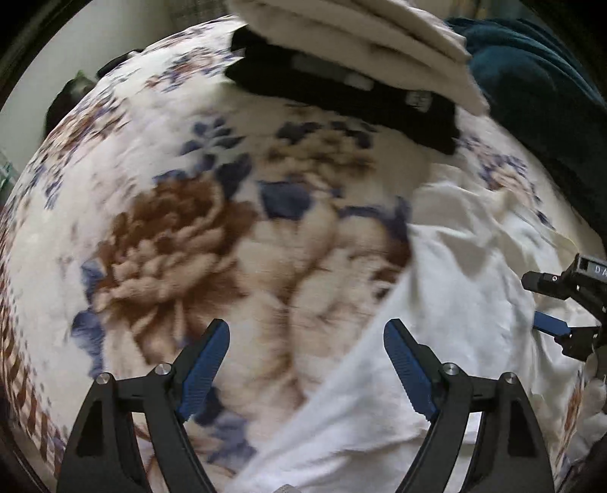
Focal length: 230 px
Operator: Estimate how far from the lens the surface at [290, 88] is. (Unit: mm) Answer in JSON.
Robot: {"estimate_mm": 224}
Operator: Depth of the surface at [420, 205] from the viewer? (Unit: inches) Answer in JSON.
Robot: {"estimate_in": 7.3}
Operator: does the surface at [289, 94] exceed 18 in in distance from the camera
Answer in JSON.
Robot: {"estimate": false}
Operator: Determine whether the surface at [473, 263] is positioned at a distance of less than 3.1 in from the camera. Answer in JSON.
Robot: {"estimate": false}
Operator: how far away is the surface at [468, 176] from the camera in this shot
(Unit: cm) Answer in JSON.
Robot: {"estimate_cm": 21.4}
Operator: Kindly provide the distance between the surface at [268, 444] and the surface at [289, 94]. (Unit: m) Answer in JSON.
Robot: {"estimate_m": 0.335}
